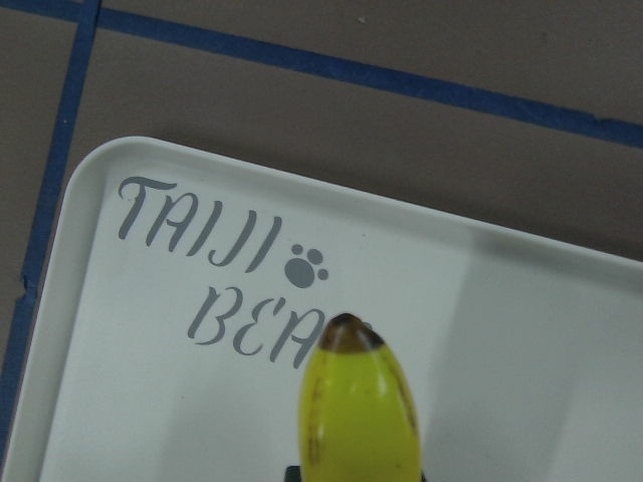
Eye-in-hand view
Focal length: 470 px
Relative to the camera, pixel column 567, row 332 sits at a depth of 19.7 cm.
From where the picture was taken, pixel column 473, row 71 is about 20.3 cm away.
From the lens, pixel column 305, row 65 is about 21.1 cm away.
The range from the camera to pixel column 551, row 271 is 19.7 cm.
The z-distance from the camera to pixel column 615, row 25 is 19.6 cm.
